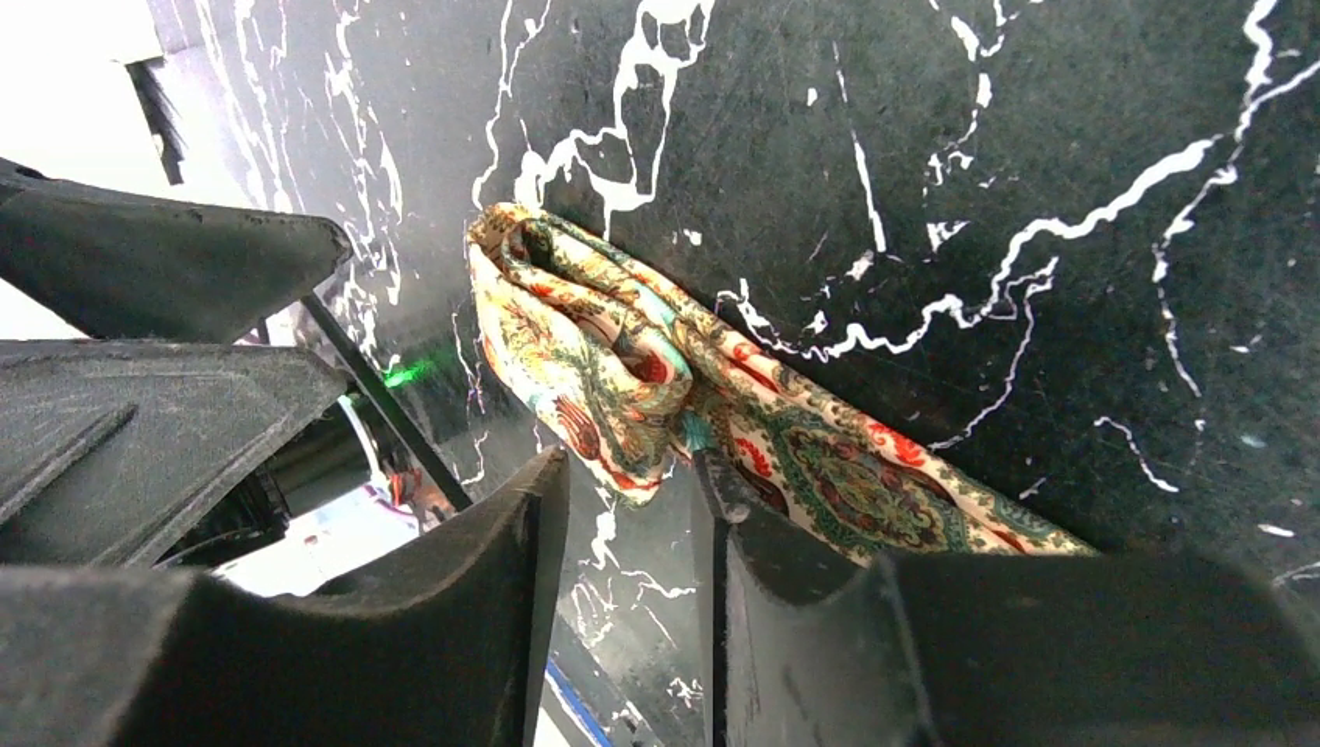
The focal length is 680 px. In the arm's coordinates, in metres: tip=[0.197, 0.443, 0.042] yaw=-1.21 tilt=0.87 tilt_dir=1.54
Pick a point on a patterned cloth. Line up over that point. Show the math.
Patterned cloth: at (643, 380)
Where the gripper would land: (625, 460)
Gap right in the image ~ 0.002 m
Gap up in the image ~ 0.020 m
Image right, in the arm's axes = (cos(yaw), sin(yaw)) = (cos(-1.21), sin(-1.21)) = (0.353, -0.936)
Image up, in the arm's axes = (-sin(yaw), cos(yaw)) = (0.936, 0.353)
Move = gap right * image right + gap up * image up = 0.002 * (0.353, -0.936) + 0.020 * (0.936, 0.353) = (0.019, 0.005) m
Goal = tip + move = (0.197, 0.443) + (0.019, 0.005) = (0.216, 0.448) m
Distance to move = sqrt(0.019**2 + 0.005**2) = 0.01965 m
Lined up before the move (within 0.02 m)? 0.01965 < 0.02, so yes
